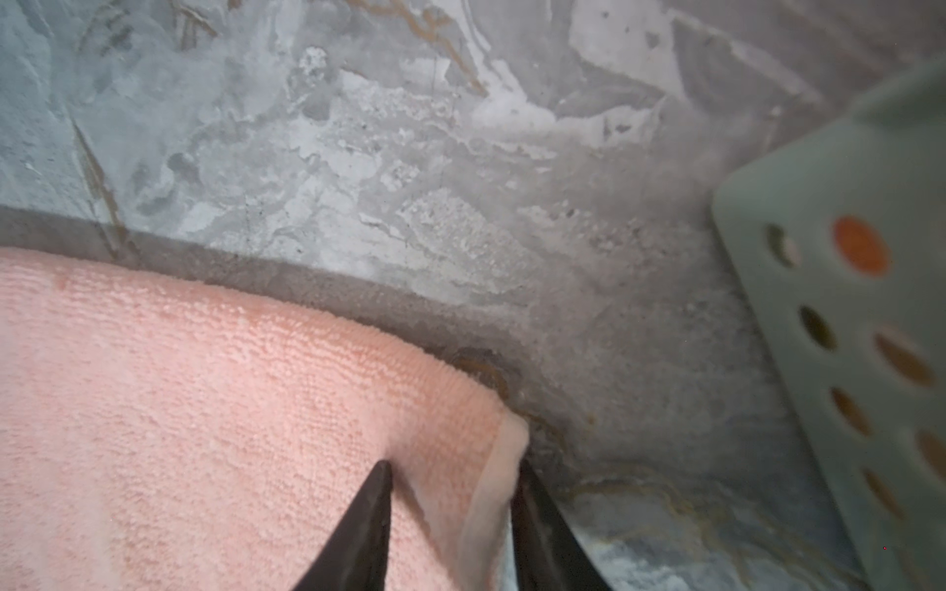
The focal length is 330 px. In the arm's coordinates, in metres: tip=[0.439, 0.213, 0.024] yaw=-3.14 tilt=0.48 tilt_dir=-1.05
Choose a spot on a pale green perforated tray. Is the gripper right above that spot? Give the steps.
Pale green perforated tray: at (770, 206)
Going straight down, the gripper lands at: (447, 478)
Offset right in the image ~ 0.063 m
Offset up in the image ~ 0.065 m
Image right, in the arm's axes = (cos(yaw), sin(yaw)) = (cos(-3.14), sin(-3.14)) = (-1.000, -0.002)
Image up, in the arm's axes = (-sin(yaw), cos(yaw)) = (0.002, -1.000)
Move = offset right * image right + offset up * image up = 0.063 * (-1.000, -0.002) + 0.065 * (0.002, -1.000) = (-0.063, -0.065) m
Target = tip + move = (0.439, 0.213) + (-0.063, -0.065) = (0.376, 0.148) m
Distance to move = sqrt((-0.063)**2 + (-0.065)**2) = 0.091 m
Lined up (within 0.02 m)? 0.091 >= 0.02, so no
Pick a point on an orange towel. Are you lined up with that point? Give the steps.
Orange towel: at (202, 411)
Going straight down, the gripper lands at: (447, 478)
Offset right in the image ~ -0.084 m
Offset up in the image ~ 0.011 m
Image right, in the arm's axes = (cos(yaw), sin(yaw)) = (cos(-3.14), sin(-3.14)) = (-1.000, -0.002)
Image up, in the arm's axes = (-sin(yaw), cos(yaw)) = (0.002, -1.000)
Move = offset right * image right + offset up * image up = -0.084 * (-1.000, -0.002) + 0.011 * (0.002, -1.000) = (0.084, -0.011) m
Target = tip + move = (0.439, 0.213) + (0.084, -0.011) = (0.523, 0.202) m
Distance to move = sqrt(0.084**2 + (-0.011)**2) = 0.085 m
Lined up (within 0.02 m)? 0.085 >= 0.02, so no
